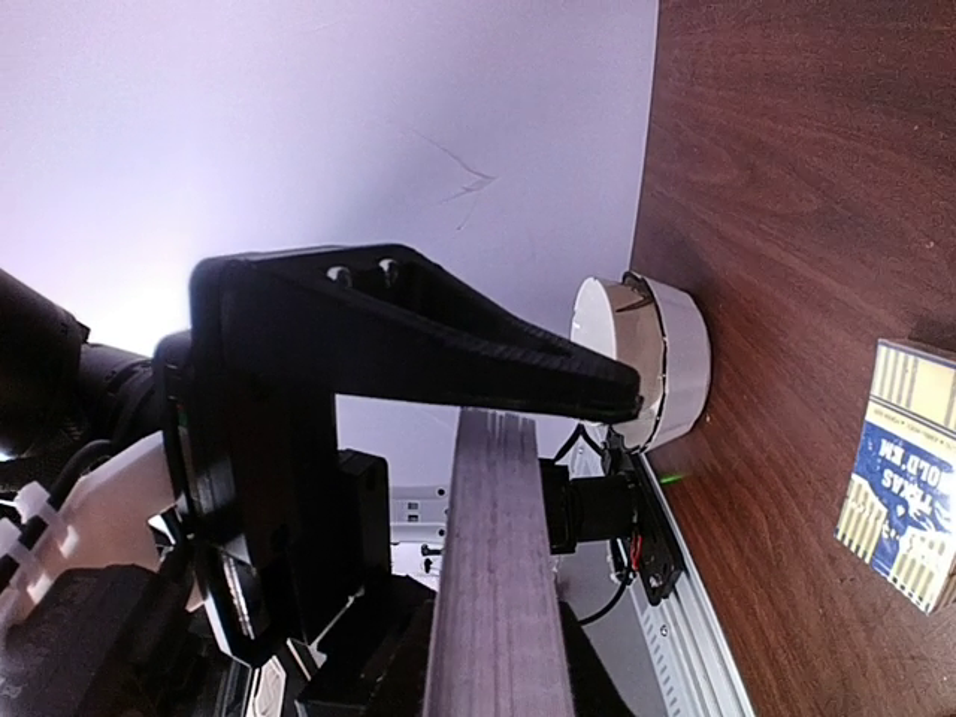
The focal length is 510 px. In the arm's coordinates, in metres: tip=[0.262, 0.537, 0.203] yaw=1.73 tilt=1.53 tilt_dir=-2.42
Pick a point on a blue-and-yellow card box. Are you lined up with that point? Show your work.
Blue-and-yellow card box: at (894, 523)
Where the gripper would land if it went straight down: right of the picture
Error right in the picture ≈ -0.041 m
Error up in the picture ≈ 0.019 m
Picture right, in the arm's axes = (cos(yaw), sin(yaw)) = (cos(1.73), sin(1.73)) = (-0.159, 0.987)
Picture up, in the arm's axes = (-sin(yaw), cos(yaw)) = (-0.987, -0.159)
Move = error right * picture right + error up * picture up = -0.041 * (-0.159, 0.987) + 0.019 * (-0.987, -0.159) = (-0.012, -0.043) m
New position = tip + move = (0.262, 0.537) + (-0.012, -0.043) = (0.250, 0.494) m
Distance to move = sqrt((-0.012)^2 + (-0.043)^2) = 0.045 m
Lined up (within 0.02 m)? 0.045 >= 0.02, so no
